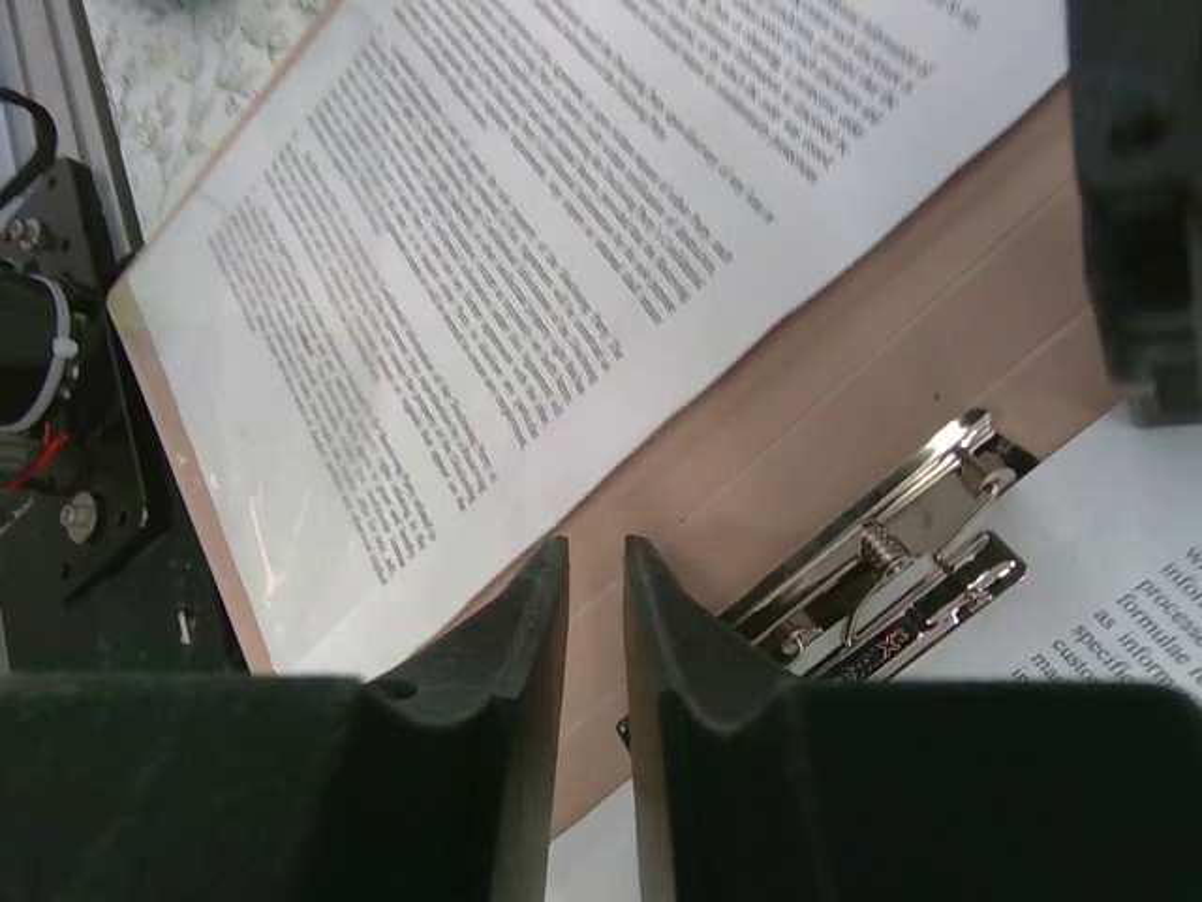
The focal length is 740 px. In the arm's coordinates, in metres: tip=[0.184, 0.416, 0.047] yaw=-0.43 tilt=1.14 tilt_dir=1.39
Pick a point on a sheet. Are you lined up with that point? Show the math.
Sheet: at (502, 224)
Where the gripper would land if lowered straight down: (652, 562)
Offset right in the picture ≈ -0.044 m
Offset up in the picture ≈ 0.096 m
Picture right, in the arm's axes = (cos(yaw), sin(yaw)) = (cos(-0.43), sin(-0.43)) = (0.909, -0.417)
Picture up, in the arm's axes = (-sin(yaw), cos(yaw)) = (0.417, 0.909)
Move = offset right × picture right + offset up × picture up = -0.044 × (0.909, -0.417) + 0.096 × (0.417, 0.909) = (0.000, 0.106) m
New position = tip + move = (0.184, 0.416) + (0.000, 0.106) = (0.184, 0.522) m
Length of the move = √(0.000² + 0.106²) = 0.106 m
Lined up (within 0.02 m)? 0.106 ≥ 0.02, so no
